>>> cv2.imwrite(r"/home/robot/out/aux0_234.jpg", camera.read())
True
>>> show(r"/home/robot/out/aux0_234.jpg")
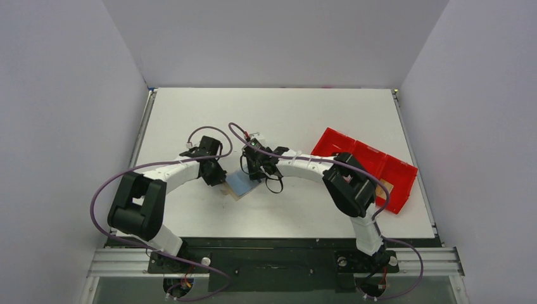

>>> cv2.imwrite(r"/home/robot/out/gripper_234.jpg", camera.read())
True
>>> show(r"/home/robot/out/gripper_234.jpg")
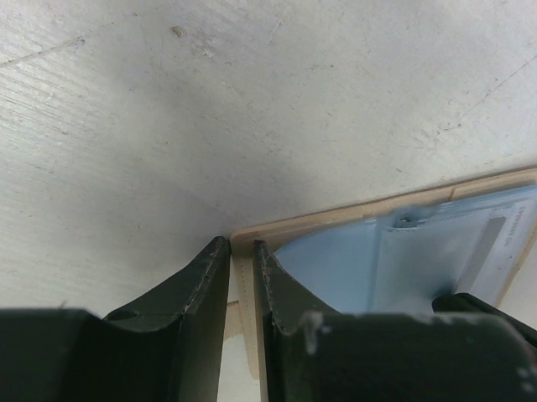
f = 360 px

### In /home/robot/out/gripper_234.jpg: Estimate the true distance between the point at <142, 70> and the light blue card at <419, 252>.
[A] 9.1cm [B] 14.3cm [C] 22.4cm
B

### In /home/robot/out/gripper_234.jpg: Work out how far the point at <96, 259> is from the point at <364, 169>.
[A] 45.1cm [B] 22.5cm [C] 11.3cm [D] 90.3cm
C

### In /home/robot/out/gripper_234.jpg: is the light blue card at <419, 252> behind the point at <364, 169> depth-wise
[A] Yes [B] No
A

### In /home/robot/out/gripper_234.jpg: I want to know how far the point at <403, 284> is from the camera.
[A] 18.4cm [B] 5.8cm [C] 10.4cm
A

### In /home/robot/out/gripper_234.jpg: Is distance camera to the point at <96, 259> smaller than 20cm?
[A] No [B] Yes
B

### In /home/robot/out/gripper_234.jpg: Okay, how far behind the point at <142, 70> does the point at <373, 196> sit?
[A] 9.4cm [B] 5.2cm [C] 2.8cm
B

